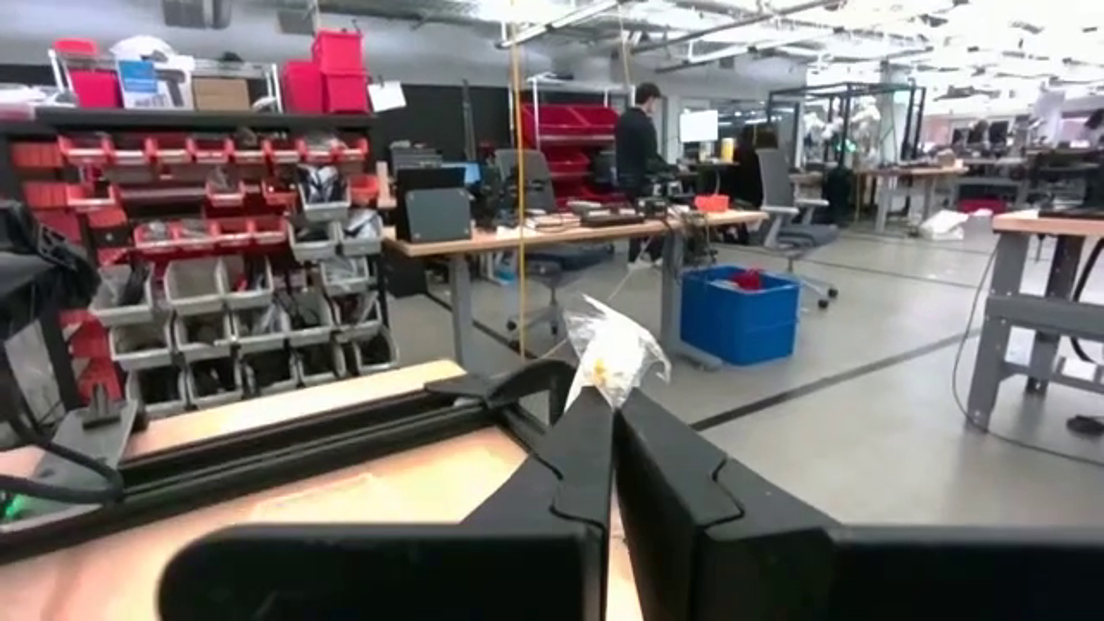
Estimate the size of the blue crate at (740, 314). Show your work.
Physical size: about 60.2 cm
Edges: (681, 311), (798, 320)
Apparent size = sqrt((798 - 681)^2 + (320 - 311)^2) = 117 px
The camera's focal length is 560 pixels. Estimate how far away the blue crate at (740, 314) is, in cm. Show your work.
Depth = focal length * physical size / apparent size = 560 * 60.2 / 117 = 288.1 cm
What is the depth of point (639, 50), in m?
5.190
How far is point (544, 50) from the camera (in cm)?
510.2
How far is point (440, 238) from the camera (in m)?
2.029
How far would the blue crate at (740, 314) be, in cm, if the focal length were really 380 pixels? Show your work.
Depth = focal length * physical size / apparent size = 380 * 60.2 / 117 = 195.5 cm
